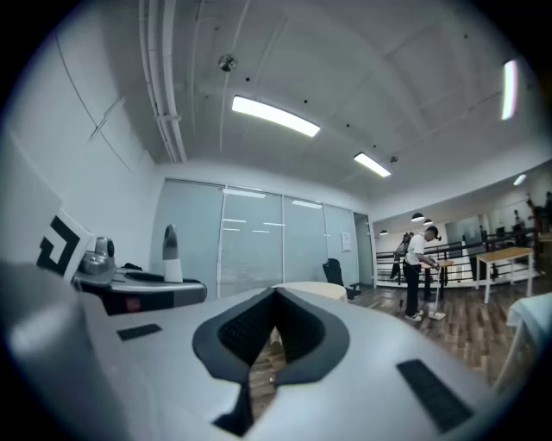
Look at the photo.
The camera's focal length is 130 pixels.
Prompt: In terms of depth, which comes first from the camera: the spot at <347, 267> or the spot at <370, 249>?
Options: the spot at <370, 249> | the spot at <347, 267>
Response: the spot at <347, 267>

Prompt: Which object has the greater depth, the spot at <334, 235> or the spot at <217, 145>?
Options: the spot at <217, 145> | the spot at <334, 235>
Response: the spot at <334, 235>

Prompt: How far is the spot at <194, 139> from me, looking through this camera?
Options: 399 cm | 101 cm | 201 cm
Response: 201 cm

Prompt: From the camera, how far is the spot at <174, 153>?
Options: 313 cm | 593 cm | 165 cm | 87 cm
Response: 165 cm

